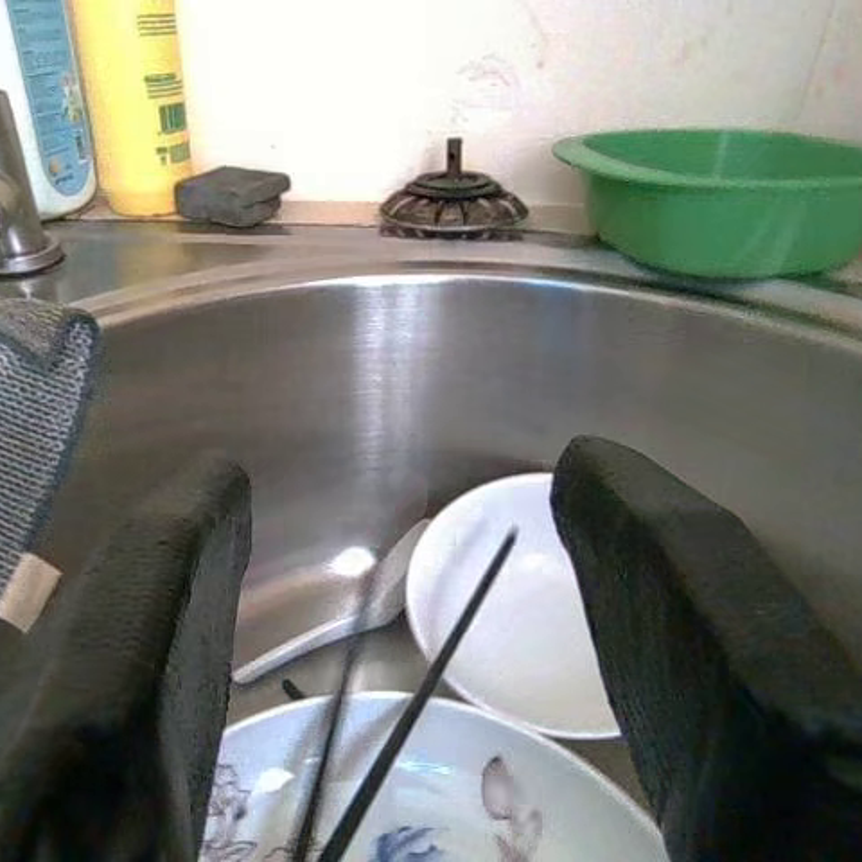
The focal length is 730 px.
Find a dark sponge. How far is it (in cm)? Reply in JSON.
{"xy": [230, 193], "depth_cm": 37.9}
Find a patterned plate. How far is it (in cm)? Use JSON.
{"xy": [449, 800], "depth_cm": 27.1}
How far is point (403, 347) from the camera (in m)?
0.348
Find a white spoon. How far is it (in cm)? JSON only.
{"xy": [387, 593], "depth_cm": 37.5}
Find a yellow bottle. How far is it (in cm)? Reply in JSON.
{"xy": [135, 99], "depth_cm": 35.9}
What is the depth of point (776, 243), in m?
0.294
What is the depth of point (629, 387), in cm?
32.7
